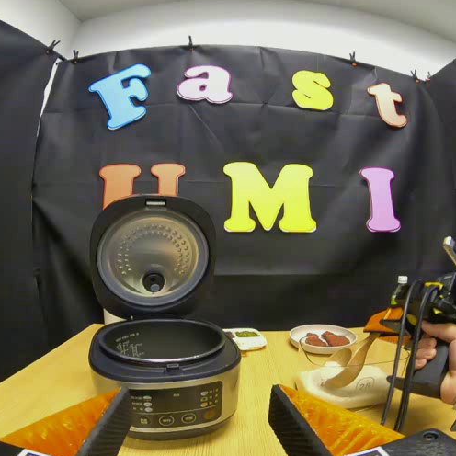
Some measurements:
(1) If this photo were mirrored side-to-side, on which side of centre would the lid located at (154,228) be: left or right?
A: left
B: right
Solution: B
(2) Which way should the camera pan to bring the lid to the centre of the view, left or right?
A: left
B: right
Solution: A
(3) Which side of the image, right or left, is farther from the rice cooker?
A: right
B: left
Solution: A
